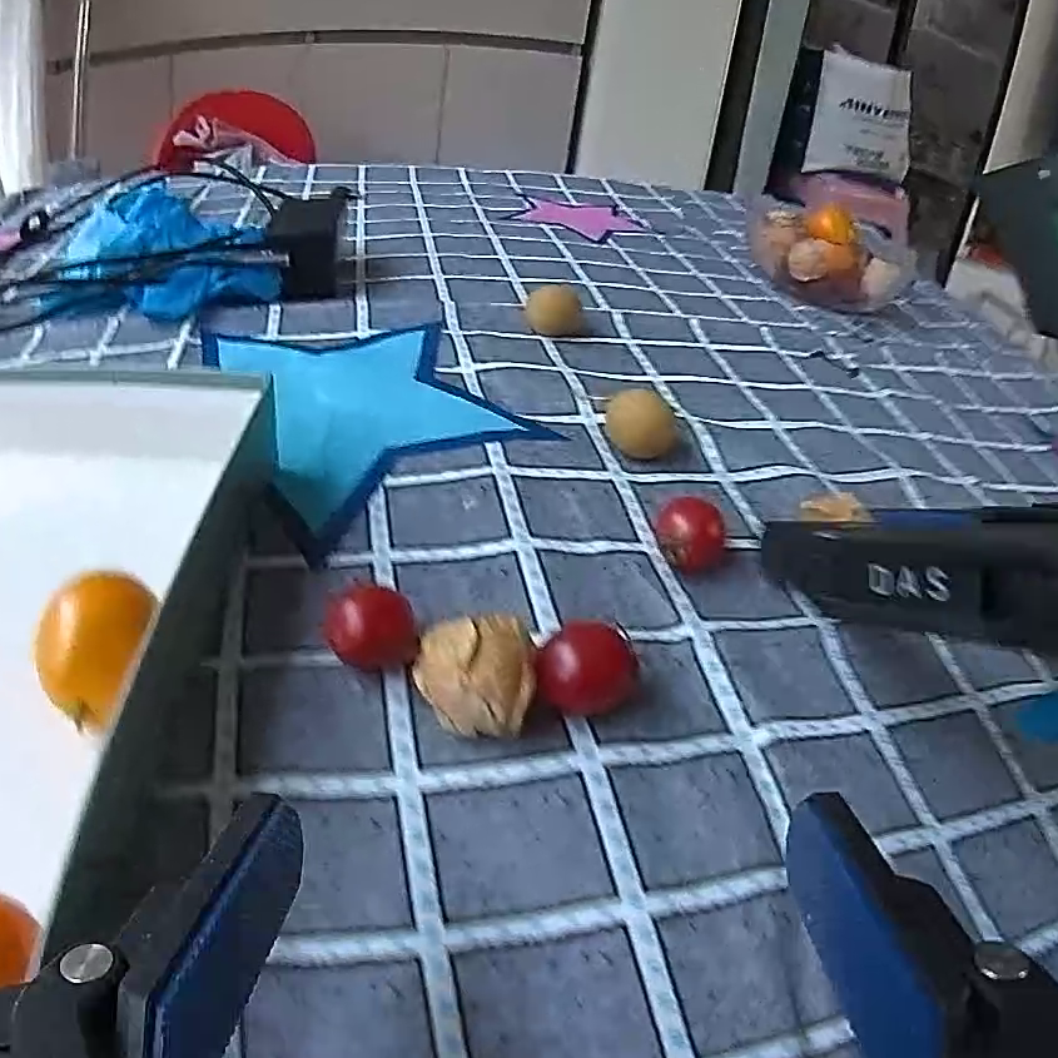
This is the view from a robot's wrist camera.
camera depth of the blue cloth near (133, 220) = 36 cm
the red cherry tomato near (585, 674) camera range = 18 cm
